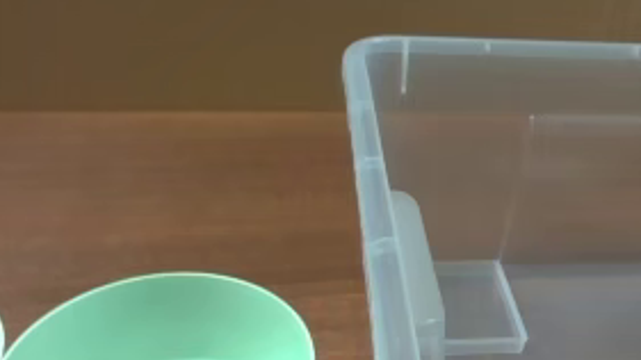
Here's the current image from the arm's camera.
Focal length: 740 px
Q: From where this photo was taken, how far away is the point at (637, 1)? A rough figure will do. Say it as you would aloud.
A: five hundred seventy-seven millimetres
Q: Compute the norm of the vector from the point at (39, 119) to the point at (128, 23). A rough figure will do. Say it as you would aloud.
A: one hundred four millimetres
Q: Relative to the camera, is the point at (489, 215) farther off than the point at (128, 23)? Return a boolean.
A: false
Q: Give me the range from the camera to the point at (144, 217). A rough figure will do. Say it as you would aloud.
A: four hundred eighty-one millimetres
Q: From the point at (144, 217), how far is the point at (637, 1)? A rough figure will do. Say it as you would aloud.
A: four hundred fourteen millimetres
